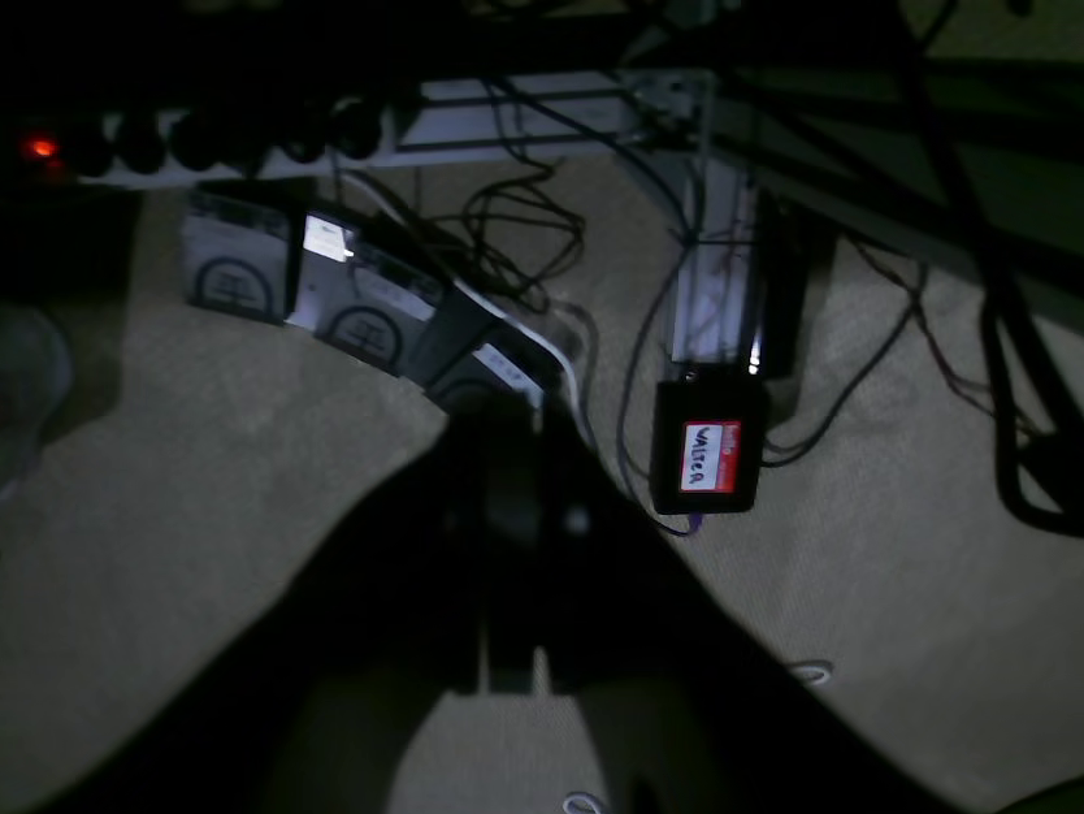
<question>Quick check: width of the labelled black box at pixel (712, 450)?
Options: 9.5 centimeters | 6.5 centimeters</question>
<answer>9.5 centimeters</answer>
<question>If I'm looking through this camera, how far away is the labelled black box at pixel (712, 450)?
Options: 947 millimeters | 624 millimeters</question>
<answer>624 millimeters</answer>
